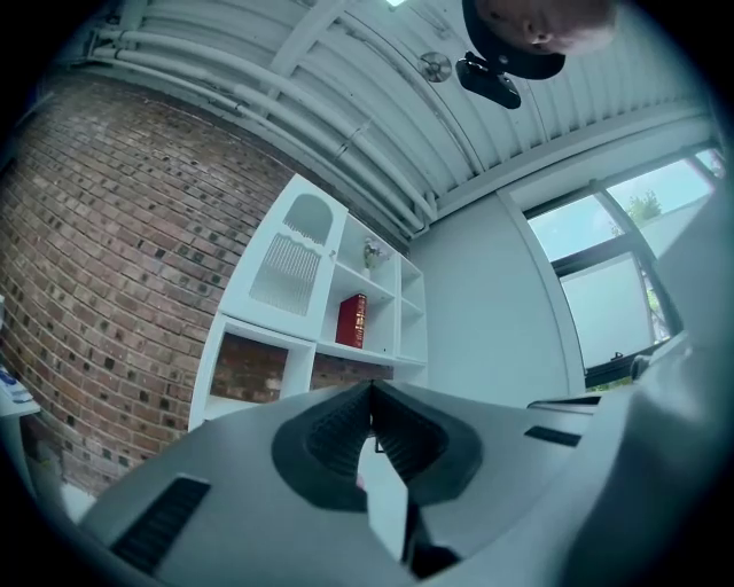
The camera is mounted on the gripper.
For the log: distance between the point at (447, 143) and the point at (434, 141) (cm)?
about 13.2cm

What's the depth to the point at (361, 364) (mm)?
about 997mm

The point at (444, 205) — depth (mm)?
about 1592mm

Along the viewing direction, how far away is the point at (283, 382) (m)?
about 0.595m

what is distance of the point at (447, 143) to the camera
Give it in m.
about 1.194m

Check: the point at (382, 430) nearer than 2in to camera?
nope

